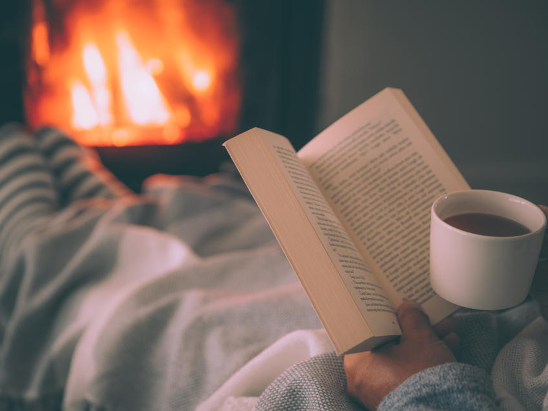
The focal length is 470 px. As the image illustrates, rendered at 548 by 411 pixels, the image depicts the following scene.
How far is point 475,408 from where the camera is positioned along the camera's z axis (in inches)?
11.7

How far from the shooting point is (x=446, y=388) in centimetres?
30

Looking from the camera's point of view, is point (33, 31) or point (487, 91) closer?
point (33, 31)

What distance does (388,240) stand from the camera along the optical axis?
1.30 ft

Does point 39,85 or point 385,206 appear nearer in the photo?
point 385,206

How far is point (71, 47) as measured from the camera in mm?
1252

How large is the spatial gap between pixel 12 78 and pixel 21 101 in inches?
2.4

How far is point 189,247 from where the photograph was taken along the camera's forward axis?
760mm

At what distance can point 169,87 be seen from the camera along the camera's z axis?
1.35 metres

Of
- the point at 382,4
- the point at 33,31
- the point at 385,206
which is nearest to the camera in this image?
the point at 385,206

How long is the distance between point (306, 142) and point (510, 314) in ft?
3.36

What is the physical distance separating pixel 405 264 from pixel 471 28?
1456 millimetres

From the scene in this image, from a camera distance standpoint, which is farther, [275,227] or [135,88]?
[135,88]

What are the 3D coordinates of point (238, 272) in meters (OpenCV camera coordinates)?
(-0.05, 0.09, 0.64)

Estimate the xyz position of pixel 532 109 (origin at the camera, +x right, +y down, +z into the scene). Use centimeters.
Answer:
(92, -34, 169)

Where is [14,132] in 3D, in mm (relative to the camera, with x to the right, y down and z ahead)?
(-613, -172, 1098)

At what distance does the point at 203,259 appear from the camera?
69 cm

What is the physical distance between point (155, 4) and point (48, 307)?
0.92m

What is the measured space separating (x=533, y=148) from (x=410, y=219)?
1.59m

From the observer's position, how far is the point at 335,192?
0.41 metres

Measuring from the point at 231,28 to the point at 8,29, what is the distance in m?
0.57

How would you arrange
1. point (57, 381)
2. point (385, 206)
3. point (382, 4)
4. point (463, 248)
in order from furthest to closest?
point (382, 4) > point (57, 381) > point (385, 206) > point (463, 248)

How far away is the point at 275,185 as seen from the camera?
34 cm
